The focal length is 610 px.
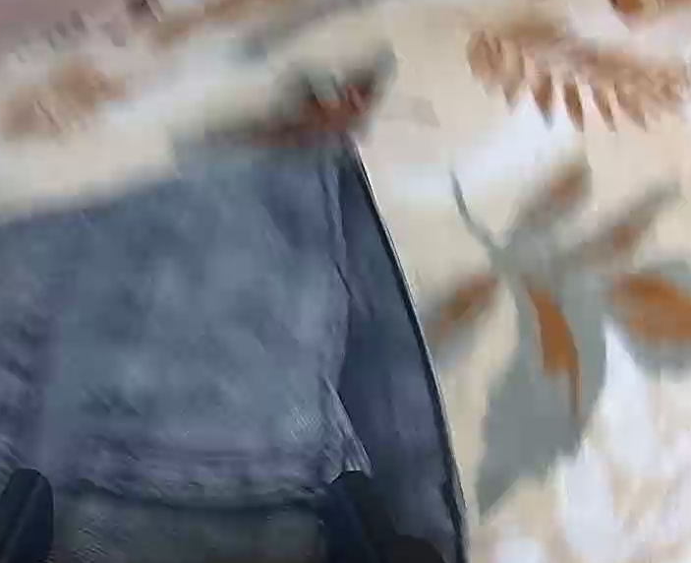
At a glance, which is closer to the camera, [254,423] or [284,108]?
[254,423]

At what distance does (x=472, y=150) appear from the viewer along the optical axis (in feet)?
0.95

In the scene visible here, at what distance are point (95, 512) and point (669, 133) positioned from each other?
0.31 m

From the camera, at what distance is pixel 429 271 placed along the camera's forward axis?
0.767ft

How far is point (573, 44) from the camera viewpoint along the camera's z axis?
1.178 ft

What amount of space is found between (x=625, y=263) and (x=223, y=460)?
17.0 centimetres

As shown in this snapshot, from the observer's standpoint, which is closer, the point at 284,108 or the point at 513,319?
the point at 513,319

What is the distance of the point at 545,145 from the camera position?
28.6 centimetres

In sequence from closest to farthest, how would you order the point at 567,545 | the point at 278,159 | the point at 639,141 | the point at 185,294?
the point at 567,545
the point at 185,294
the point at 278,159
the point at 639,141

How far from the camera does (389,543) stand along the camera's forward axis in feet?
0.30

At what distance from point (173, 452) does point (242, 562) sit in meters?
0.04

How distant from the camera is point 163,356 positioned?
0.17m

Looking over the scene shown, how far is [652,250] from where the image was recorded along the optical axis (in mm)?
223

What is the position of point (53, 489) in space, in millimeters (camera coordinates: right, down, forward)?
(-72, 53, 132)

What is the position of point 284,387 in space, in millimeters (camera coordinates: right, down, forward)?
(-17, 29, 167)

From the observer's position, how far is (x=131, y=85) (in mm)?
425

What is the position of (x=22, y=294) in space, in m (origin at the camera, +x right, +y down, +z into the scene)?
(-0.105, 0.004, 0.178)

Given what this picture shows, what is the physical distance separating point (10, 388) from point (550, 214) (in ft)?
0.71

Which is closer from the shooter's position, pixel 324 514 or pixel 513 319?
pixel 324 514

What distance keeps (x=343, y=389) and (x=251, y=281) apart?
53 mm

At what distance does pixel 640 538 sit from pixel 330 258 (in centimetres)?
13.8

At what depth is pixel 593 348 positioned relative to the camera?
0.20 metres

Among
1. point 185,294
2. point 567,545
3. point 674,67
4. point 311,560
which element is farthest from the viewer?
point 674,67
